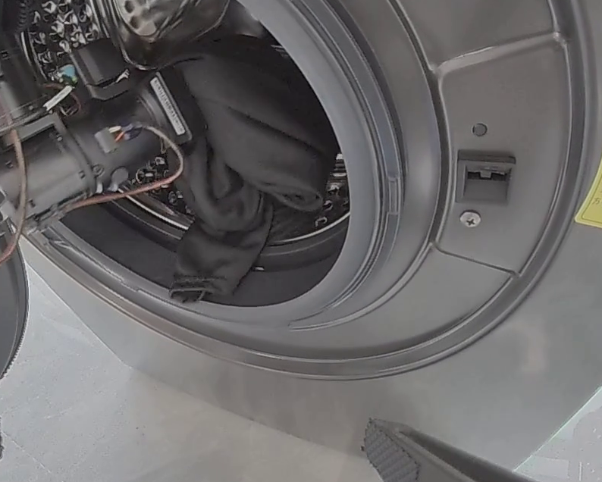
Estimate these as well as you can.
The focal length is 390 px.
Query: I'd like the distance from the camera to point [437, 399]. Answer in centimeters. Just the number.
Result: 29.6
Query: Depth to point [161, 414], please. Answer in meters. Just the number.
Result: 0.582
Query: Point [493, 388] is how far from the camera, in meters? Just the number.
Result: 0.255
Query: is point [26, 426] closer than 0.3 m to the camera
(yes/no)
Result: no
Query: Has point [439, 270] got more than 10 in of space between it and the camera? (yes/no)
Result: no
